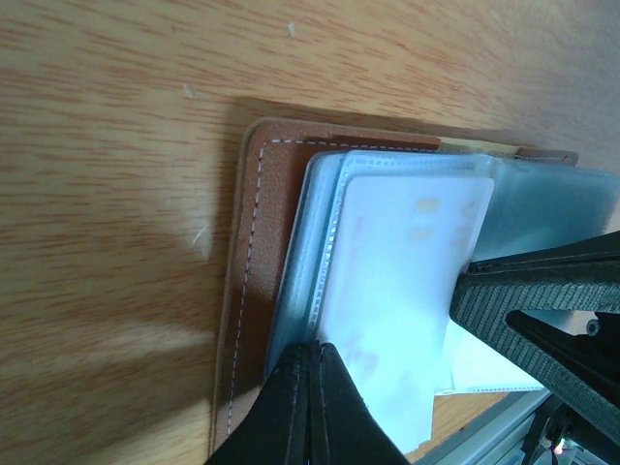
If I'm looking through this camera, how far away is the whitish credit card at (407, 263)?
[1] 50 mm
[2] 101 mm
2
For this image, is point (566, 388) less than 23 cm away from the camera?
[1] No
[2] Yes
2
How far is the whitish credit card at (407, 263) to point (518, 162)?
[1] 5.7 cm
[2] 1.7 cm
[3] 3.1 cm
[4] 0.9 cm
1
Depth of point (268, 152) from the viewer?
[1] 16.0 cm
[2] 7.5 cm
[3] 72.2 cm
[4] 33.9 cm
2
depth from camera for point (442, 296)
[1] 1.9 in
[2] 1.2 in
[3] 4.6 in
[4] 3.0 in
3
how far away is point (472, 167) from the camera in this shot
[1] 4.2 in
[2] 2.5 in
1
